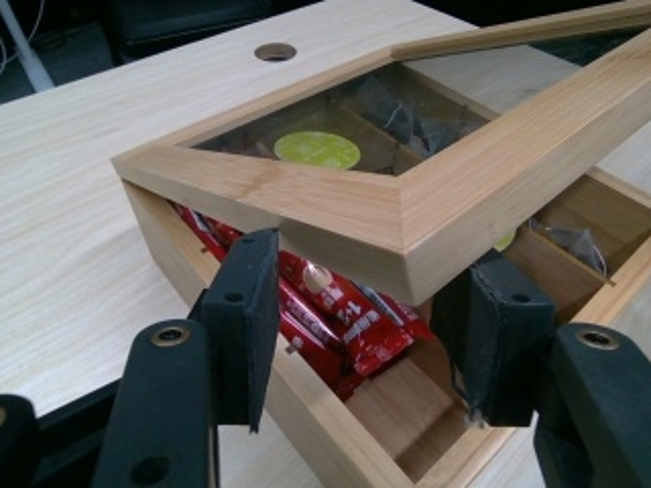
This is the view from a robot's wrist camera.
How far is the spot at (51,151) away from the spot at (546,143), in inches? 16.3 inches
How far is the spot at (318,47) away from the spot at (385,232), in inches? 19.8 inches
How far is the spot at (206,369) away from the spot at (354,289), in inches? 5.5 inches
Is the spot at (354,289) at less than 5.9 inches from the camera? Answer yes or no. no
